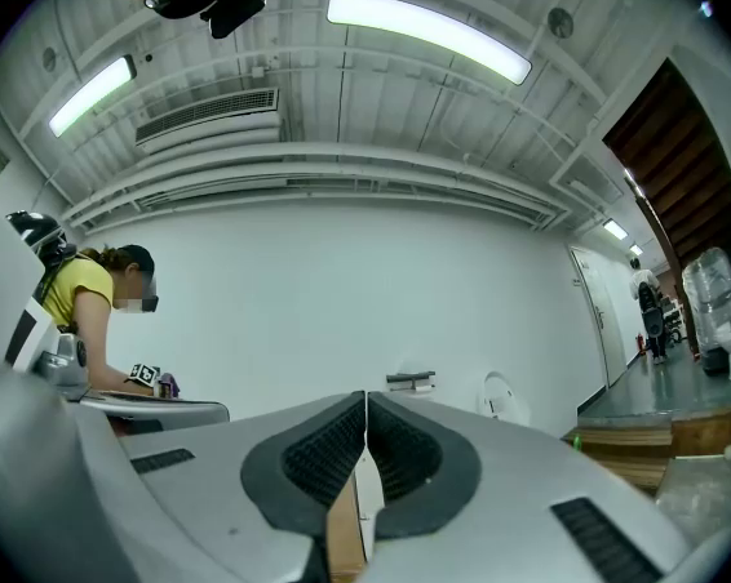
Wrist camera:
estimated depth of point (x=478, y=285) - 160.0 centimeters.
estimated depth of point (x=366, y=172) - 143.3 centimeters.
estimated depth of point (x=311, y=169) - 136.9 centimeters.
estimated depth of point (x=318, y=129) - 138.4 centimeters.
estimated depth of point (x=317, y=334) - 127.7 centimeters.
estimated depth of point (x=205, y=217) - 152.8 centimeters.
